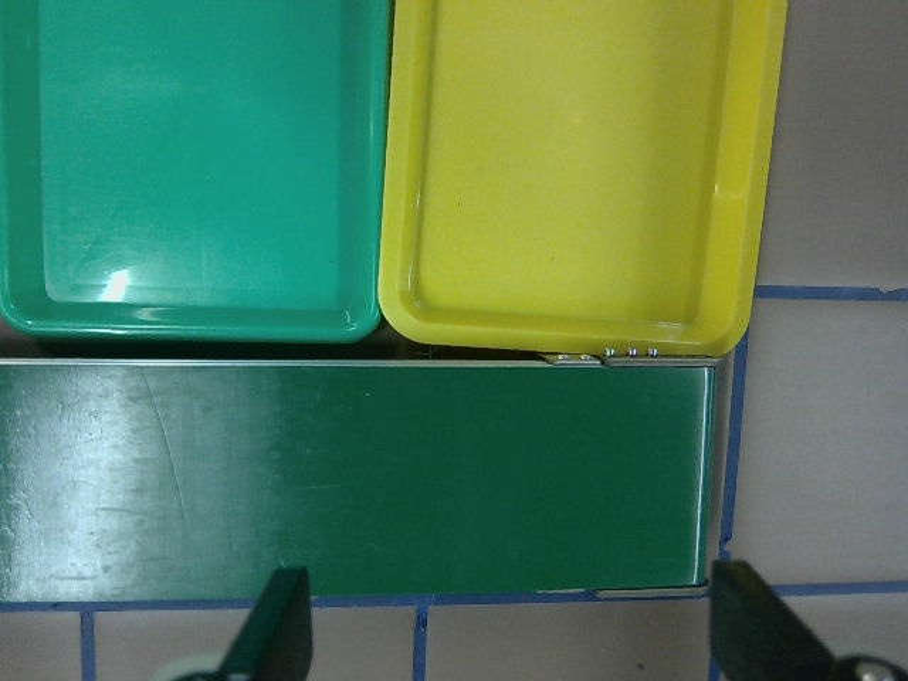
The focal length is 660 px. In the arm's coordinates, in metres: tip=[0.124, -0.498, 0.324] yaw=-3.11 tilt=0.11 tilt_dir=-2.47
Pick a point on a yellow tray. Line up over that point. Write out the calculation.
Yellow tray: pixel (578, 142)
Where the gripper would land: (442, 414)
Error right in the image ≈ 0.106 m
Error up in the image ≈ 0.183 m
Image right, in the arm's axes = (cos(yaw), sin(yaw)) = (cos(-3.11), sin(-3.11)) = (-1.000, -0.032)
Image up, in the arm's axes = (-sin(yaw), cos(yaw)) = (0.032, -1.000)
Move = error right × image right + error up × image up = 0.106 × (-1.000, -0.032) + 0.183 × (0.032, -1.000) = (-0.100, -0.186) m
Goal = tip + move = (0.124, -0.498) + (-0.100, -0.186) = (0.024, -0.684) m
Length of the move = √((-0.100)² + (-0.186)²) = 0.211 m
Lined up before moving (within 0.02 m)? 0.211 ≥ 0.02, so no
